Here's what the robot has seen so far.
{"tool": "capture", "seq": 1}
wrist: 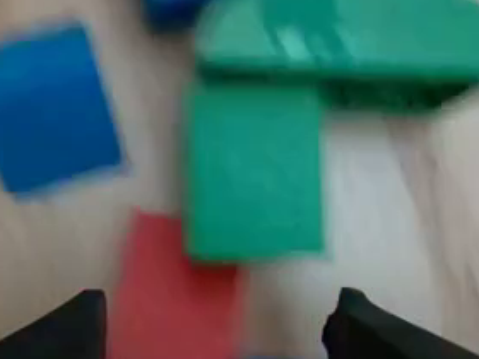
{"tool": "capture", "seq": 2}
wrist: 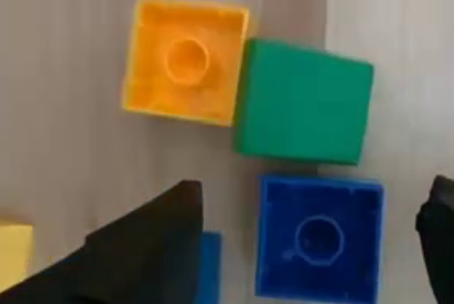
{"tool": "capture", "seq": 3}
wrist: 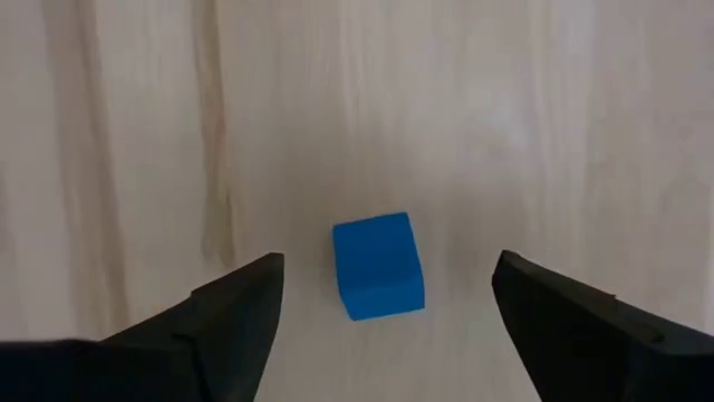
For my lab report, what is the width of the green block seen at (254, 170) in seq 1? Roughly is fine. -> The true width of the green block seen at (254, 170) in seq 1 is 3 cm.
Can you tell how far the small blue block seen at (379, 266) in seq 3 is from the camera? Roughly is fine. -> The z-distance from the camera to the small blue block seen at (379, 266) in seq 3 is 13 cm.
